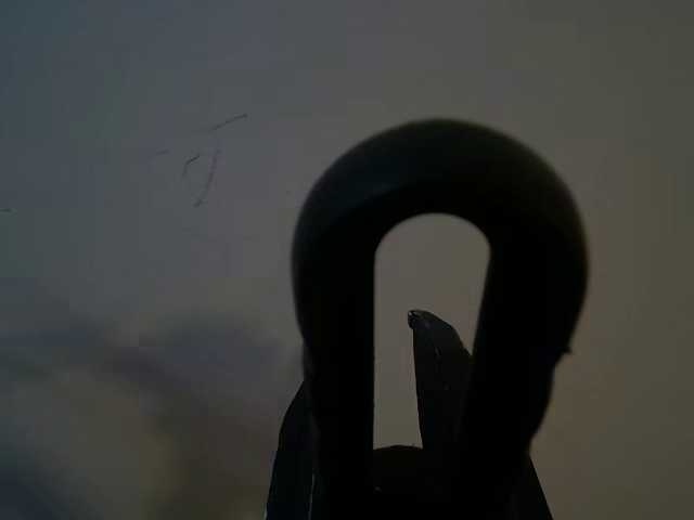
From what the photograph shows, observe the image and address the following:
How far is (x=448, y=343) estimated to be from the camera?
9.3 centimetres

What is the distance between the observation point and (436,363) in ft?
0.293

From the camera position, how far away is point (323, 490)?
0.068 metres

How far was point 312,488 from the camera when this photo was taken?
0.217ft
